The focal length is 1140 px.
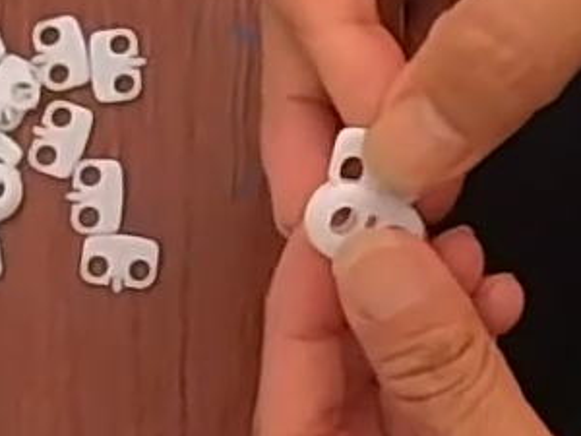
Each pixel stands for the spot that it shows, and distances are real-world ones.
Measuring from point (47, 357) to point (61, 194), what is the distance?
1.56 inches

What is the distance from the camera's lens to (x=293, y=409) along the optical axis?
8.49 inches

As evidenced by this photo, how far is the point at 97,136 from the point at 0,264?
39mm

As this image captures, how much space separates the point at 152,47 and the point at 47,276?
63 mm

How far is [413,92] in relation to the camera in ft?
0.657

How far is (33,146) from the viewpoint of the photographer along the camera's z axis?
0.932 ft

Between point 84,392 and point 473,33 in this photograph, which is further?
point 84,392

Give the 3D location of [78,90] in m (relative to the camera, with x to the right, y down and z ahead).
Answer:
(-0.054, -0.032, 0.286)

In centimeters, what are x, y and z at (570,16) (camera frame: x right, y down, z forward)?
(4.6, -3.3, 18.7)

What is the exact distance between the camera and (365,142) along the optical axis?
0.207 metres

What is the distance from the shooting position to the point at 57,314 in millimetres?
281

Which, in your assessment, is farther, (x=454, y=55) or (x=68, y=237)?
(x=68, y=237)

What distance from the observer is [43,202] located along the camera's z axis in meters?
0.283

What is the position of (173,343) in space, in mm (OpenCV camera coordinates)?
(-28, 30, 280)

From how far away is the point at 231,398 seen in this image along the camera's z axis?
0.280m

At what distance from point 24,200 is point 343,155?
0.350 feet

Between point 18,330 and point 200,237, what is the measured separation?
0.163 ft

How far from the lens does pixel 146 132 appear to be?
28.5cm

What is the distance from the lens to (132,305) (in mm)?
280
